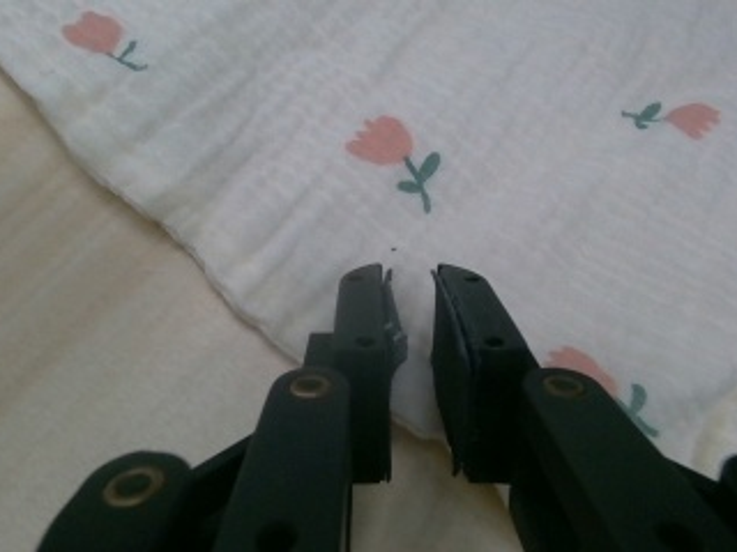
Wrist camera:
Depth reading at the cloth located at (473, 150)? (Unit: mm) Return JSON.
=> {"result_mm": 134}
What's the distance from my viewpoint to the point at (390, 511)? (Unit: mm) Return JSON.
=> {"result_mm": 102}
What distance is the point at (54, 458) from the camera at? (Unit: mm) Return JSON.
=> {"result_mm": 95}
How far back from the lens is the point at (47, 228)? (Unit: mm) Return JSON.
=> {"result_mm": 112}
